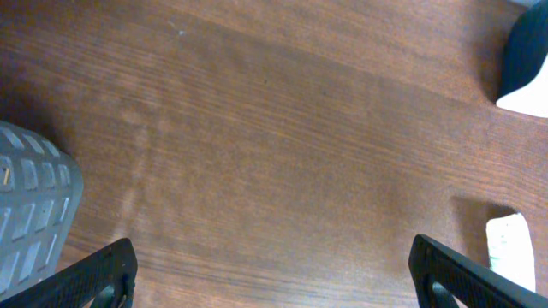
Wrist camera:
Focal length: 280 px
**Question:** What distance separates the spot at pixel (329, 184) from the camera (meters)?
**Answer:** 0.308 meters

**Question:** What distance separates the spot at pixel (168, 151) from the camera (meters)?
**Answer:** 0.290 meters

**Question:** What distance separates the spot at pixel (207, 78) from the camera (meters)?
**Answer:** 0.301 meters

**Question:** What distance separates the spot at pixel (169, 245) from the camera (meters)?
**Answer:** 0.284 meters

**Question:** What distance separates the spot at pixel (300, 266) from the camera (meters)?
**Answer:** 0.298 meters

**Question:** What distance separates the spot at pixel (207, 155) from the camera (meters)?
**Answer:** 0.295 meters

